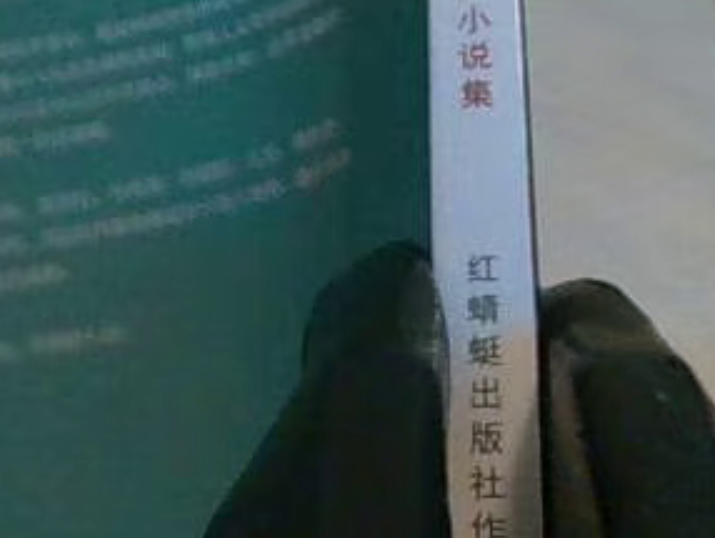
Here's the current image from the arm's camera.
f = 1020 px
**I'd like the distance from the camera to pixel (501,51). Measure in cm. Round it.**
9 centimetres

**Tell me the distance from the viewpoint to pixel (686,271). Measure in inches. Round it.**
20 inches

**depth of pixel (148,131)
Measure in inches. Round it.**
5 inches

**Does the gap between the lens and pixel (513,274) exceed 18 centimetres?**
no

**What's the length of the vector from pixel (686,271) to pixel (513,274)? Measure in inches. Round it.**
18 inches

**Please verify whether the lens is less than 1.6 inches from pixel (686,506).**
no

